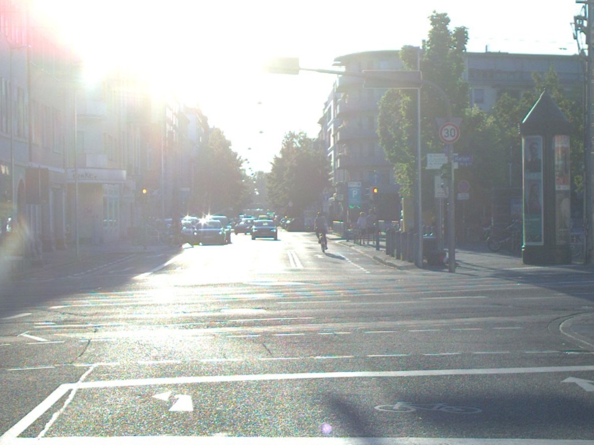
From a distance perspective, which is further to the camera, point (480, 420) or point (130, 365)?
point (130, 365)

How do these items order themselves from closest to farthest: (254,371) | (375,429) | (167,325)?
(375,429) → (254,371) → (167,325)

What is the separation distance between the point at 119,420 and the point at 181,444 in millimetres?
1373

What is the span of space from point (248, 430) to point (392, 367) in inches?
218

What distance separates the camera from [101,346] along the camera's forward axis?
818 inches

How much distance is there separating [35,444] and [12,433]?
765 mm

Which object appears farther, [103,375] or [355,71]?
[355,71]

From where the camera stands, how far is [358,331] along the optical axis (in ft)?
78.6

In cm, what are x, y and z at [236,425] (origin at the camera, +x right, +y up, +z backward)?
(-45, -153, -1294)

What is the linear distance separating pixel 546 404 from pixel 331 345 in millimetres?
6974

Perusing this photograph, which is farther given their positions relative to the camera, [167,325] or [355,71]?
[355,71]

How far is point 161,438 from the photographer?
39.4 ft

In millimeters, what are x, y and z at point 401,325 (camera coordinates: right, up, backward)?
(1523, -1503, -25078)

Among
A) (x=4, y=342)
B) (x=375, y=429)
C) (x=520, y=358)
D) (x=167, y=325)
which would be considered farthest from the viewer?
(x=167, y=325)

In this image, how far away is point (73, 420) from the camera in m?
13.4

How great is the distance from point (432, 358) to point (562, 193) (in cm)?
3458

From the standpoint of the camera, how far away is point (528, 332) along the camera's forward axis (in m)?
24.2

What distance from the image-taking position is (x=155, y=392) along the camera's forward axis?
602 inches

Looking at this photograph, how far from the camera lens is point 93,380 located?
53.9ft

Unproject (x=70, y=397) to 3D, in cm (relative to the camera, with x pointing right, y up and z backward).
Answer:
(-198, -153, -1497)

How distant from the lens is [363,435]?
41.1 feet

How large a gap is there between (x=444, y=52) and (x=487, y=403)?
144 feet

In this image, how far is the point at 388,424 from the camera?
13171 millimetres
